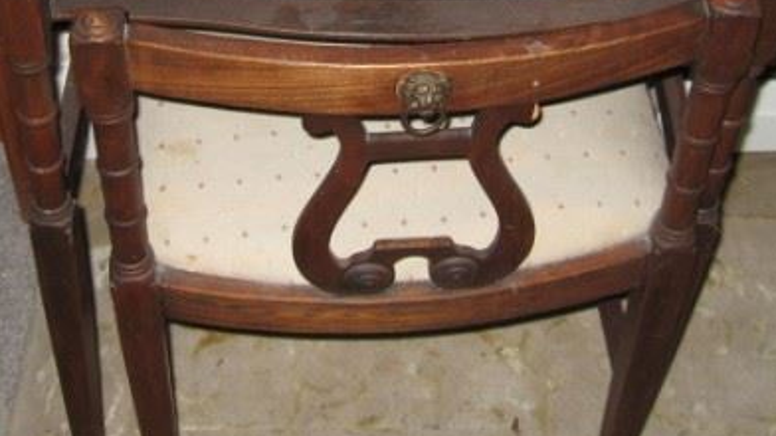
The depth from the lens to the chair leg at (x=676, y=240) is 1.44 m.
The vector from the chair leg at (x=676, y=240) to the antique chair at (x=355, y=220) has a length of 0.23 m.
